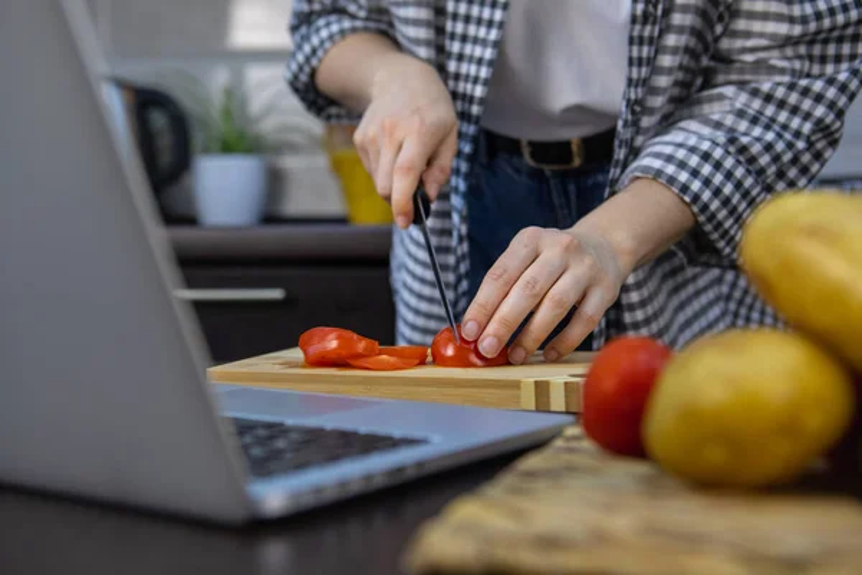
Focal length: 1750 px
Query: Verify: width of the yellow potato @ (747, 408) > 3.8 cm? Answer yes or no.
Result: yes
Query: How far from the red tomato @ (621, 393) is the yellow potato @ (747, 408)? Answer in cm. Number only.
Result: 11
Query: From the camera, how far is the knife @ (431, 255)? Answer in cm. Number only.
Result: 159
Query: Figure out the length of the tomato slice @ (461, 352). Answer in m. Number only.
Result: 0.07
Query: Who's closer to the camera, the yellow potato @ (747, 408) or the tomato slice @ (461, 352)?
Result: yellow potato
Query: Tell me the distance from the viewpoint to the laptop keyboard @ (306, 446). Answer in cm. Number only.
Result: 93
